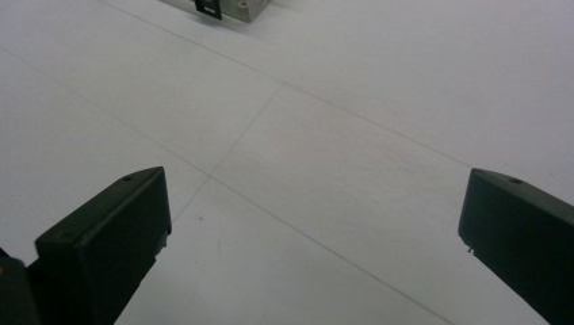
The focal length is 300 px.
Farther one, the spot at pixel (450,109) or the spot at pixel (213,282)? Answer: spot at pixel (450,109)
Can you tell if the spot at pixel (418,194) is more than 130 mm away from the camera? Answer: yes
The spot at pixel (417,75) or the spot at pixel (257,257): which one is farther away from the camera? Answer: spot at pixel (417,75)
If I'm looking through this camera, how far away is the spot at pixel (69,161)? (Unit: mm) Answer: 212
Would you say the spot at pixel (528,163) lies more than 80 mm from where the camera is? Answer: yes
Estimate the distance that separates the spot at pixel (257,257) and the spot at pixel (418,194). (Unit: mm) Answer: 108
